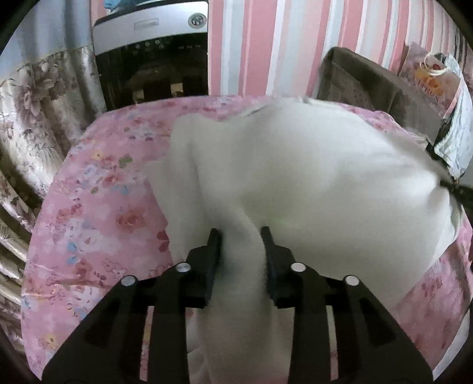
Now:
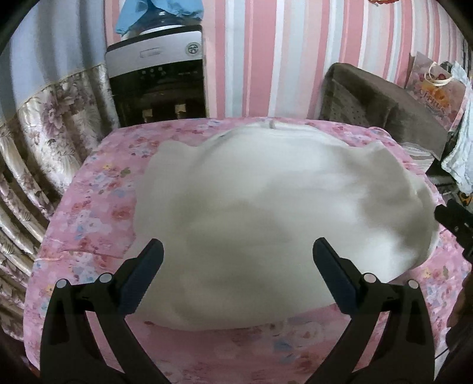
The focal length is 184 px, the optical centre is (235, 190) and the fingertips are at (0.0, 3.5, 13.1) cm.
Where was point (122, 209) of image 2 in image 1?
[132, 213]
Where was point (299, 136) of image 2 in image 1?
[336, 114]
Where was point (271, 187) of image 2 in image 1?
[335, 170]
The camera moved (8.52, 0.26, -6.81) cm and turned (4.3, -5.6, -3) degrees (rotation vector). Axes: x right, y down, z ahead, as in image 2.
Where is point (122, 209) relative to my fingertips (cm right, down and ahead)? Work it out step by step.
Match in image 1: (132, 213)
Lens distortion: too large to triangulate
Depth by eye ≈ 26.0 cm
Right of the camera ≈ -18.7 cm
Down from the camera ≈ 3.2 cm
From the fingertips = (right, down, depth) − fingertips = (-18.7, 3.2, 26.0) − (0.0, 3.5, 13.1) = (-18.7, -0.3, 12.9) cm
Would closing now pinch that exact spot? no
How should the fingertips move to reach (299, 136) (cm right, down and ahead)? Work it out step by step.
Match in image 1: (336, 114)
Lens distortion: too large to triangulate
Depth by eye ≈ 29.8 cm
Right of the camera ≈ 11.1 cm
Down from the camera ≈ -9.3 cm
From the fingertips = (right, down, depth) − fingertips = (11.1, -9.3, 29.8) − (0.0, 3.5, 13.1) = (11.1, -12.8, 16.7) cm
Would closing now pinch that exact spot? no
